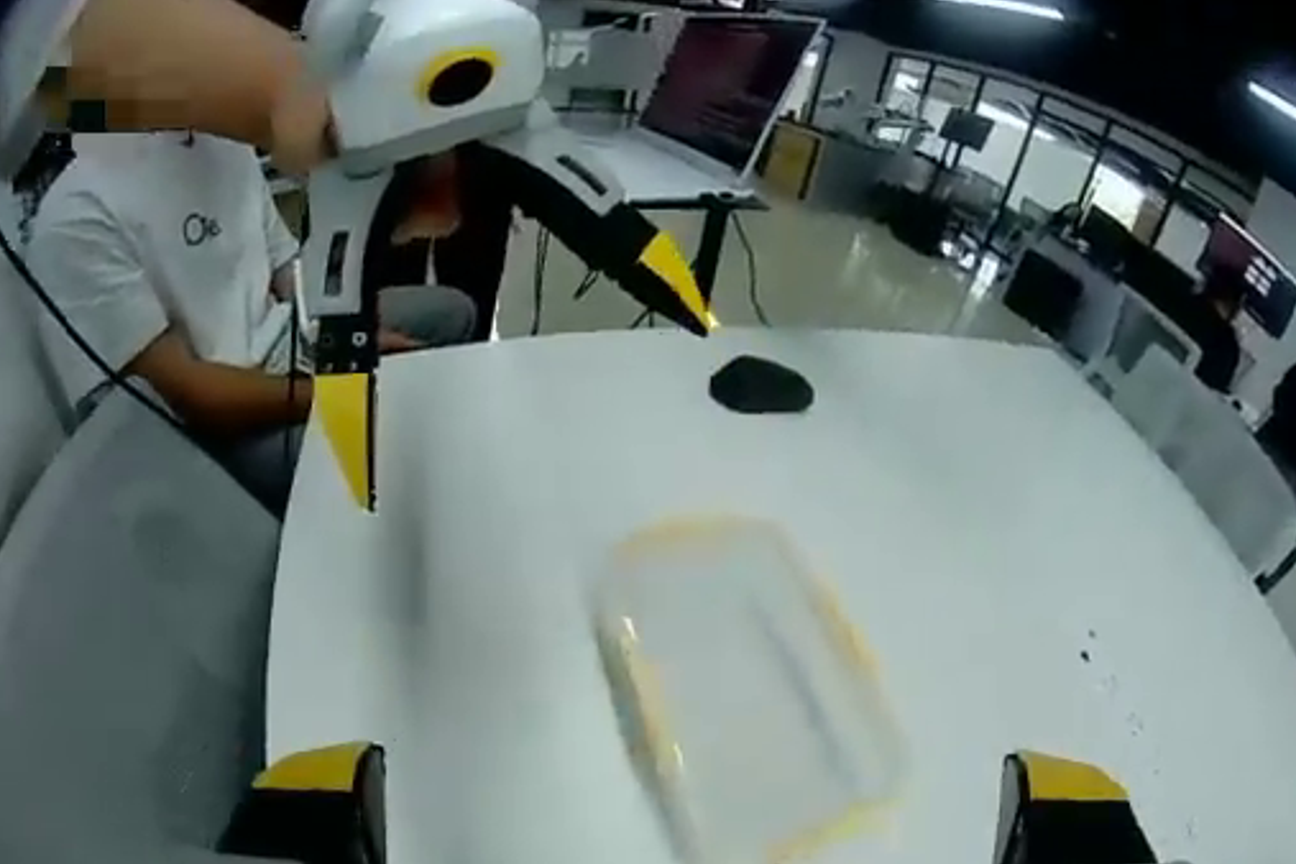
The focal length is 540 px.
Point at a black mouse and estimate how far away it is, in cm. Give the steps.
Location: (750, 384)
Opposite edges: (711, 384), (809, 384)
Size in the image = 809 - 711 = 98 px
Real size ~ 9.6 cm
Depth = focal length * real size / size in the image = 540 * 9.6 / 98 = 52.9 cm
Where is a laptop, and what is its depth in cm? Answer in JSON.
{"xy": [706, 123], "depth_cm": 58.7}
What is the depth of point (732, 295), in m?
2.505
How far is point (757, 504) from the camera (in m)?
0.416
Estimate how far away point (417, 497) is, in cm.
36.4
